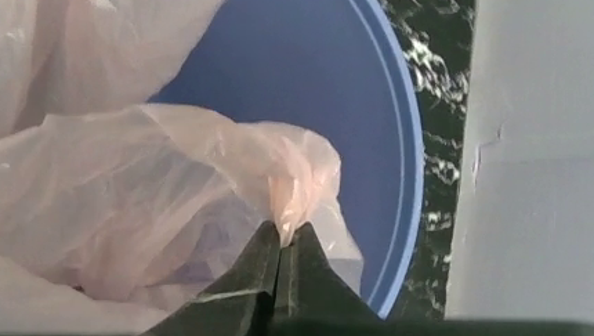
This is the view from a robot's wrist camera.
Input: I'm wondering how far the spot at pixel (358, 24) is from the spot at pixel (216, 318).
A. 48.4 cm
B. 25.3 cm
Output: B
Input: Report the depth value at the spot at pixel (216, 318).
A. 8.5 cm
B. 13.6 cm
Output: A
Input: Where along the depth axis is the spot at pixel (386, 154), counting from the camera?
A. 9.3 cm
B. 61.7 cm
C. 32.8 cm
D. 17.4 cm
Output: C
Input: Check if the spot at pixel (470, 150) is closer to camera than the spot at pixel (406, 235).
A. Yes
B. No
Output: B
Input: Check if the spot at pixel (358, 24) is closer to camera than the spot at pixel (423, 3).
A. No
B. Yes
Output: B
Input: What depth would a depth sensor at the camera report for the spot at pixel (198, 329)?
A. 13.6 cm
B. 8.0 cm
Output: B
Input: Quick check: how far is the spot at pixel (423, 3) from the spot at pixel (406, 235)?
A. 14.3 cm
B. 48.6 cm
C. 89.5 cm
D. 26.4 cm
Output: B
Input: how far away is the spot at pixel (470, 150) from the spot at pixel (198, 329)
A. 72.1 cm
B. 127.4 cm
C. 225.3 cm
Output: A
